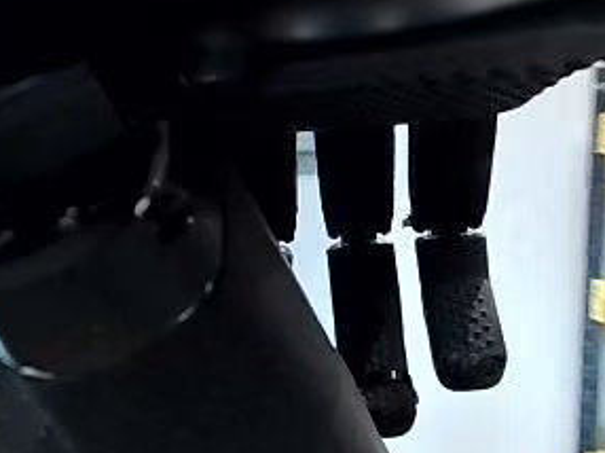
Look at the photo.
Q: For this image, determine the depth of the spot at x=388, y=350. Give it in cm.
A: roughly 14.4 centimetres
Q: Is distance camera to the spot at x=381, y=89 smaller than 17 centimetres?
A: yes
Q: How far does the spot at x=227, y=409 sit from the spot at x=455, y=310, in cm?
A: roughly 9.0 centimetres
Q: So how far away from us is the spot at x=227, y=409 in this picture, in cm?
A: roughly 6.4 centimetres
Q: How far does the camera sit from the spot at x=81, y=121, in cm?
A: roughly 5.5 centimetres
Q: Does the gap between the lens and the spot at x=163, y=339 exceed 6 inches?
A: no
